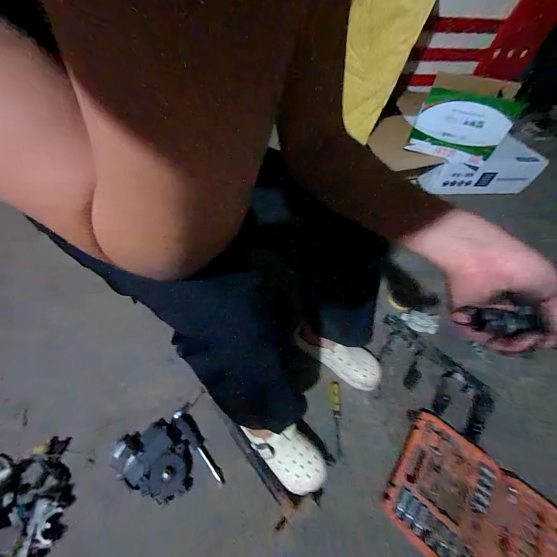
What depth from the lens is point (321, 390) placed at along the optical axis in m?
0.63

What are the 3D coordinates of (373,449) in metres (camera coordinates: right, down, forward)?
(0.232, 0.419, 0.576)

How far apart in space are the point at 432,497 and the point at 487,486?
0.441ft

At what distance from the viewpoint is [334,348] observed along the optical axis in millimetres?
624

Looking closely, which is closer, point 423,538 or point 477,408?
point 423,538

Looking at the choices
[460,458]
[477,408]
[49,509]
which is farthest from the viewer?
[477,408]

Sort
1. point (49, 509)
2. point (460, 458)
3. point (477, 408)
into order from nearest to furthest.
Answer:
1. point (49, 509)
2. point (460, 458)
3. point (477, 408)

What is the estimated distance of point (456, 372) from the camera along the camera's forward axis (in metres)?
0.68

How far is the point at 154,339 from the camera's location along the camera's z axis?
0.69m

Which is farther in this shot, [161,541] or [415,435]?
[415,435]

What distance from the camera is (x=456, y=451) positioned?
1.844 feet

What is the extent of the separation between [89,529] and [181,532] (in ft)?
0.58

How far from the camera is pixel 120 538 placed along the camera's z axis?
1.505 ft

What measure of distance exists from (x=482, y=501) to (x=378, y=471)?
0.21 meters

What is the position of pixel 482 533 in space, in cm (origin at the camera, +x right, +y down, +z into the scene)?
(41.6, 51.9, 48.0)

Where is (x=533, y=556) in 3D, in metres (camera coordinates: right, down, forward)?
(0.521, 0.568, 0.480)

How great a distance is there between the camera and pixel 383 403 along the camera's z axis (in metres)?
0.63

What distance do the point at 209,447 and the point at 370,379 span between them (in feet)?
1.42

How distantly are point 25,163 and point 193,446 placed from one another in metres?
0.62

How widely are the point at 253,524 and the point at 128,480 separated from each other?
0.27 metres

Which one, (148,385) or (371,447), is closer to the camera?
(371,447)

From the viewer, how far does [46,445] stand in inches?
20.79

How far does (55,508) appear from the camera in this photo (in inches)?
18.31
